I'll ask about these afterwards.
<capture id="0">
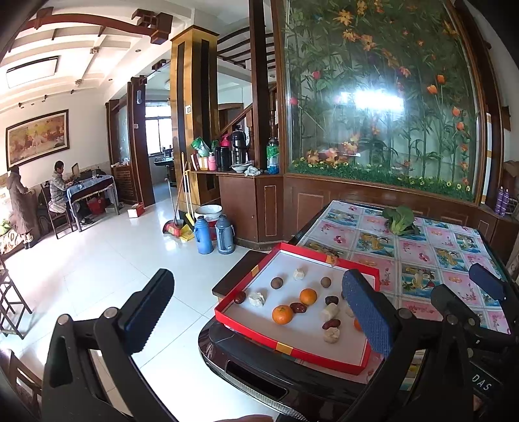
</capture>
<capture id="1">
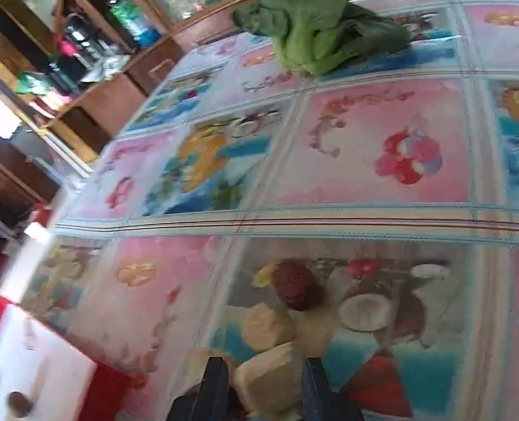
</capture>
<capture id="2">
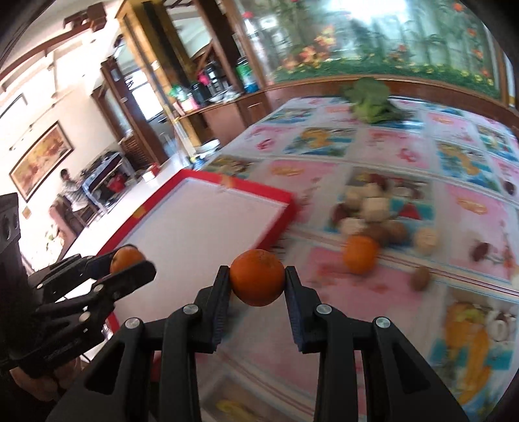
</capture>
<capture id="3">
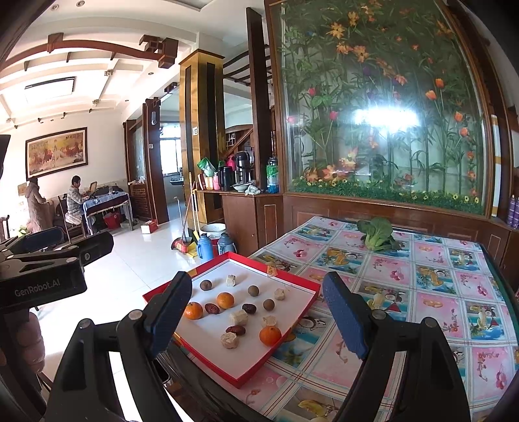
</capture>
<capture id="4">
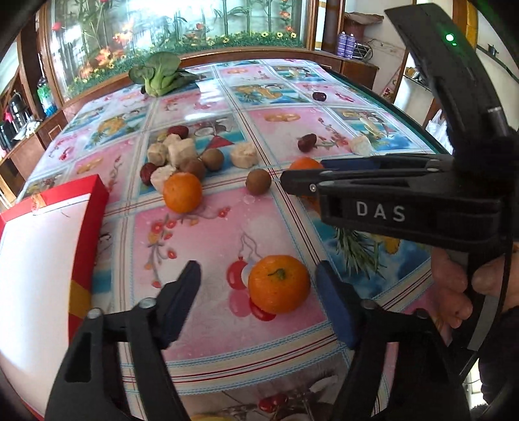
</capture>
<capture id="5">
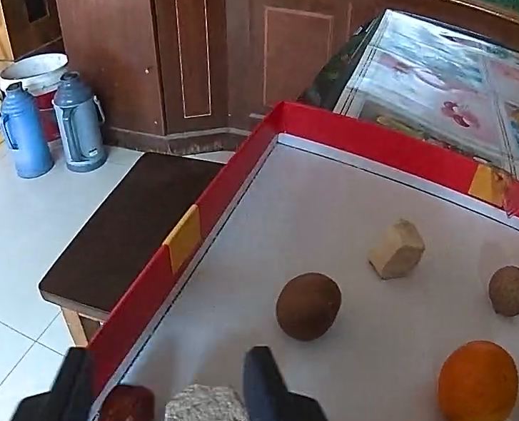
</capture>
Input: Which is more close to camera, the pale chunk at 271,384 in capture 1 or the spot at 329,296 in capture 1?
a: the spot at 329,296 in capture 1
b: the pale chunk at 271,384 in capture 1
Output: b: the pale chunk at 271,384 in capture 1
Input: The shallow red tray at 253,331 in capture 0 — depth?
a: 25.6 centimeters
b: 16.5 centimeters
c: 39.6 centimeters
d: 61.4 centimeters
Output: a: 25.6 centimeters
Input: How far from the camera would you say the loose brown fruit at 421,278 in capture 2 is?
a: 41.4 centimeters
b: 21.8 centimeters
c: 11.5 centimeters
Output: c: 11.5 centimeters
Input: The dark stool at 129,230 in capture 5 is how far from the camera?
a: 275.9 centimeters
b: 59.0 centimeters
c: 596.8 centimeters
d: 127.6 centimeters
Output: b: 59.0 centimeters
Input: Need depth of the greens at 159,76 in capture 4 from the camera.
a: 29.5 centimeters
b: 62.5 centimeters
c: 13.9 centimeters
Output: a: 29.5 centimeters
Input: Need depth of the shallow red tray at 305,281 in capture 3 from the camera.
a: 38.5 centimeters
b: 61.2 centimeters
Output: a: 38.5 centimeters
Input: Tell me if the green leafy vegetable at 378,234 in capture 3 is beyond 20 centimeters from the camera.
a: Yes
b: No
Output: a: Yes
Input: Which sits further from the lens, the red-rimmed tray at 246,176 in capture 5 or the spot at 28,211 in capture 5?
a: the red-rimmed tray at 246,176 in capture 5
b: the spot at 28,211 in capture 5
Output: b: the spot at 28,211 in capture 5
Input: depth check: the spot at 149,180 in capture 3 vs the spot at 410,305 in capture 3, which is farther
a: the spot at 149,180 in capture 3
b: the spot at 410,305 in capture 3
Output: a: the spot at 149,180 in capture 3
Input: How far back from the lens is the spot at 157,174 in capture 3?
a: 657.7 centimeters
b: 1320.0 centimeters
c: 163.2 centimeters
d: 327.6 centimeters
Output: d: 327.6 centimeters
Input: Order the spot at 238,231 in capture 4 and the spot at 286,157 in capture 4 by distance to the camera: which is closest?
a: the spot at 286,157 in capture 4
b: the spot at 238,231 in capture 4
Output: b: the spot at 238,231 in capture 4
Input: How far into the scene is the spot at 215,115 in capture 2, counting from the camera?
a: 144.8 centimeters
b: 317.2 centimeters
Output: a: 144.8 centimeters
